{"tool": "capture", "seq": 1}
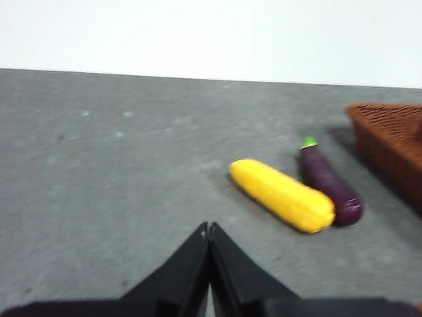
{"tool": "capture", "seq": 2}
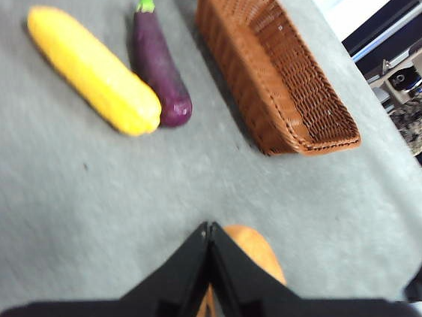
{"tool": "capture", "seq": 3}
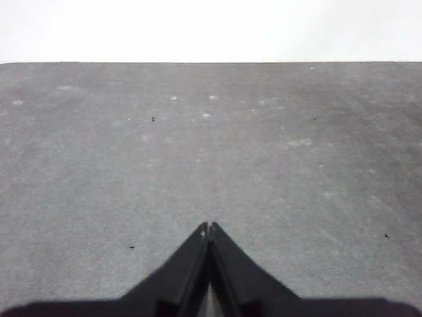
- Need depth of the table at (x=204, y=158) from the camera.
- 39.7 centimeters.
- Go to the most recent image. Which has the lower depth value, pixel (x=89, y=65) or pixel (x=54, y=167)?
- Pixel (x=54, y=167).
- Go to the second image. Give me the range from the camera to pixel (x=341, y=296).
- 37.9 centimeters.
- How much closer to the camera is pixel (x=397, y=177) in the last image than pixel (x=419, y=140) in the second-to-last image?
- 100.5 centimeters.
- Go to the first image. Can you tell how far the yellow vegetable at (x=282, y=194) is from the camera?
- 36.4 centimeters.
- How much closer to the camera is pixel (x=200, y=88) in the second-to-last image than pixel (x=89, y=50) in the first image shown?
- 24.7 centimeters.
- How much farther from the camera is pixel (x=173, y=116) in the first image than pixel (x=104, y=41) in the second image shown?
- 21.3 centimeters.
